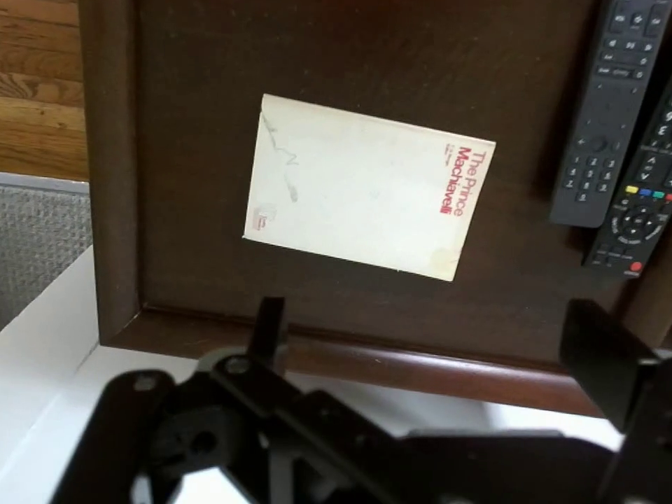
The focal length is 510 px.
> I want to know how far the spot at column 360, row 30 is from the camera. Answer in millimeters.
381 mm
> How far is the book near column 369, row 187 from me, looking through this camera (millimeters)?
433 mm
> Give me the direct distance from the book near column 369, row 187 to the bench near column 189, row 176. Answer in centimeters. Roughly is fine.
15 cm
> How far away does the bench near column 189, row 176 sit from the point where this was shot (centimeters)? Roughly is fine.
43 cm
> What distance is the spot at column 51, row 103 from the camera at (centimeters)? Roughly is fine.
111 cm
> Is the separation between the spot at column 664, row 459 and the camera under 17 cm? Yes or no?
Yes
